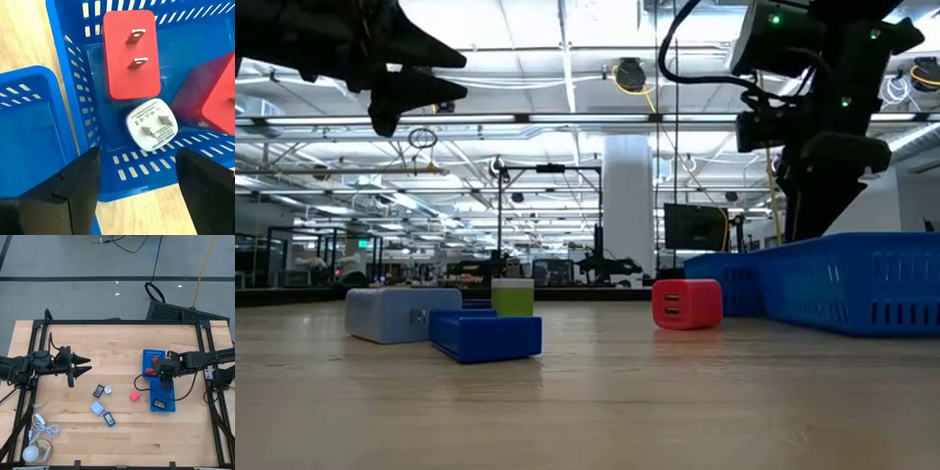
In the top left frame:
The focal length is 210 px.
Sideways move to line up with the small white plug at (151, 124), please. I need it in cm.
right: 1.0 centimeters
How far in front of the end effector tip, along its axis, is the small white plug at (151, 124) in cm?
approximately 2.1 centimeters
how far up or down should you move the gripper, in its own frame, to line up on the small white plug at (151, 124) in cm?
up: 0.8 centimeters
